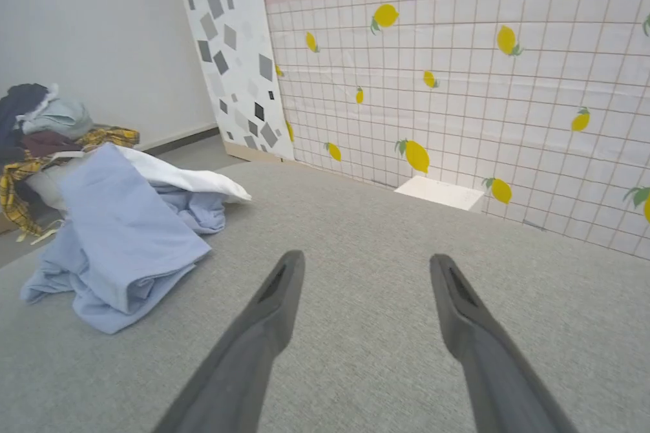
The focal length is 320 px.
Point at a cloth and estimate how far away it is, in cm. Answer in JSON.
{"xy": [124, 249], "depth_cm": 26.6}
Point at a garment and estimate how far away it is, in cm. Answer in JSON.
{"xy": [32, 165], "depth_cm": 107.4}
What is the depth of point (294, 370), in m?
0.22
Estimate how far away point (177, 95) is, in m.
1.78
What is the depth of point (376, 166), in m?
1.07
